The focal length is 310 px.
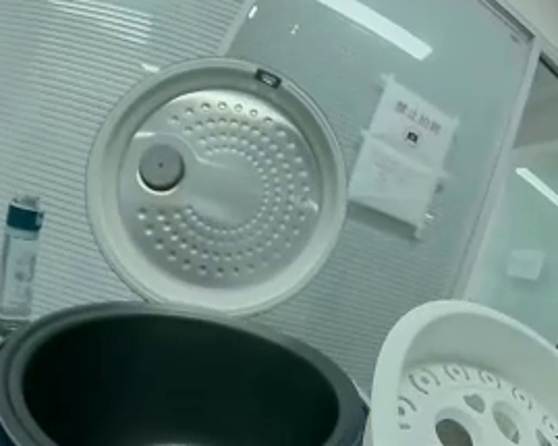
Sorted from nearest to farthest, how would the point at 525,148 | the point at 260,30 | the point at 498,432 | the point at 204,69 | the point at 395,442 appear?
the point at 395,442 → the point at 498,432 → the point at 204,69 → the point at 260,30 → the point at 525,148

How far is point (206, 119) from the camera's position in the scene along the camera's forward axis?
35.2 centimetres

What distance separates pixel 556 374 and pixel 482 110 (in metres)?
1.299

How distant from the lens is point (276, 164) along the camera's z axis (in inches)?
14.58

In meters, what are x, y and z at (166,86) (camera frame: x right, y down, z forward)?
(-0.117, -0.137, 0.333)

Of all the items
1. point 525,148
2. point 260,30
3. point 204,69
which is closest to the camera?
point 204,69

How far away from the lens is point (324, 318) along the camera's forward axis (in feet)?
3.546

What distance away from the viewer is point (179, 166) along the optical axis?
338mm

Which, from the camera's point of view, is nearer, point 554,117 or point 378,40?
point 378,40

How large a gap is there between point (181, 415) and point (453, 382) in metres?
0.273

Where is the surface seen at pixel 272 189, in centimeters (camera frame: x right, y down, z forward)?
(-0.7, -3.7, 36.9)

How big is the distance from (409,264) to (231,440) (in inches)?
38.68

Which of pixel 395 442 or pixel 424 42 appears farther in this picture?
pixel 424 42

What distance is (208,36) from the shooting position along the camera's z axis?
3.408 ft

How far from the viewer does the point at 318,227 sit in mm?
378

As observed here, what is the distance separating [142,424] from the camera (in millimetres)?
284

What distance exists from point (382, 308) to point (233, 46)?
3.404 ft

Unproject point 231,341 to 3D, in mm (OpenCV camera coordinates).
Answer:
(-51, 113, 309)

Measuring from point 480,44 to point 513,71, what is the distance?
0.202m

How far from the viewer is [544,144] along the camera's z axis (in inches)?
47.68

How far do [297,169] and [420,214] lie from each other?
34.13 inches

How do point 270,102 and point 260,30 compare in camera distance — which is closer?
point 270,102

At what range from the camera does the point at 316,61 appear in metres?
1.071
